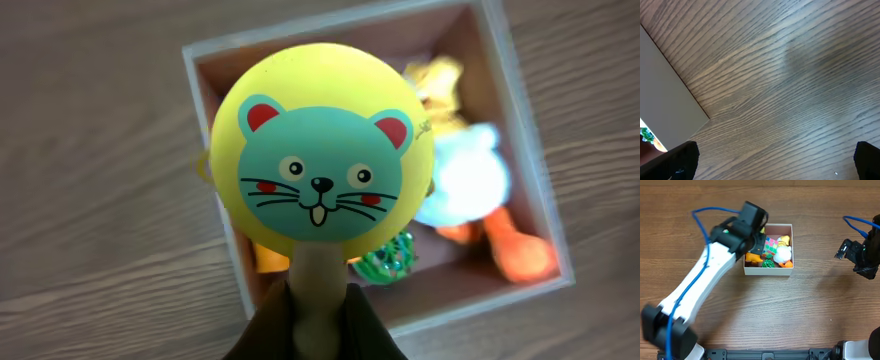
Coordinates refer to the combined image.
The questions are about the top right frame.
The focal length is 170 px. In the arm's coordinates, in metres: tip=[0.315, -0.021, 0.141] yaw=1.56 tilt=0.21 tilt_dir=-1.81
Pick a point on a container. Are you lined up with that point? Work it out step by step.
Container: at (658, 91)
Where the gripper would land: (796, 76)
Offset right in the image: about -0.191 m
Offset up in the image: about -0.020 m
Image right, in the arm's axes = (cos(yaw), sin(yaw)) = (cos(1.56), sin(1.56)) = (0.011, 1.000)
Image up, in the arm's axes = (-sin(yaw), cos(yaw)) = (-1.000, 0.011)
Move = offset right * image right + offset up * image up = -0.191 * (0.011, 1.000) + (-0.020) * (-1.000, 0.011) = (0.018, -0.191) m
New position = tip + move = (0.315, -0.021) + (0.018, -0.191) = (0.333, -0.212) m
Length of the move = sqrt(0.018^2 + (-0.191)^2) = 0.192 m
Lined up (within 0.02 m)? 0.192 >= 0.02, so no
